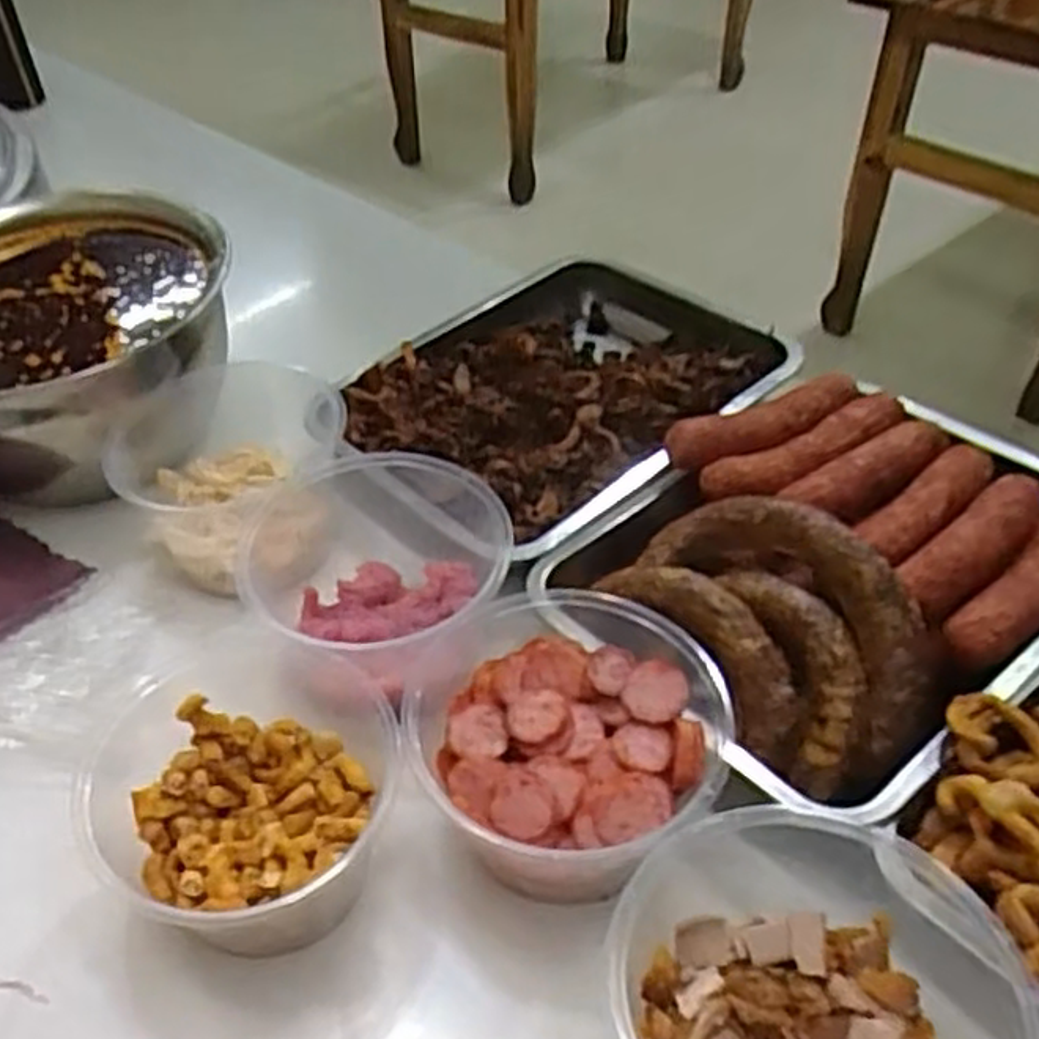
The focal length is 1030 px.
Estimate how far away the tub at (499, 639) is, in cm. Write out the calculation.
Opposite edges: (463, 847), (683, 630)
Real span ~ 17.4 cm
Apparent span = sqrt((683 - 463)**2 + (847 - 630)**2) = 309 px
Distance = focal length * real span / apparent span = 1030 * 17.4 / 309 = 58.0 cm
